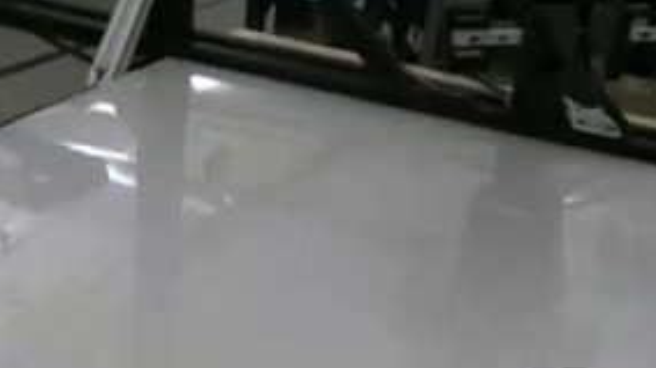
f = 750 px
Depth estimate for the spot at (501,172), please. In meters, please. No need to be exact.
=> Around 0.60 m.
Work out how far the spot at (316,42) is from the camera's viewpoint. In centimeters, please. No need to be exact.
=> 79 cm, roughly.
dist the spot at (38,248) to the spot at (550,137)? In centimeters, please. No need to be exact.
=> They're about 45 cm apart.
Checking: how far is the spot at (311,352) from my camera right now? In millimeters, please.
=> Its depth is about 354 mm.
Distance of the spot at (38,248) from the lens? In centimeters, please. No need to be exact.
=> Maybe 42 cm.
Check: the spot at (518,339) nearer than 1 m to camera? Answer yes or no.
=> yes
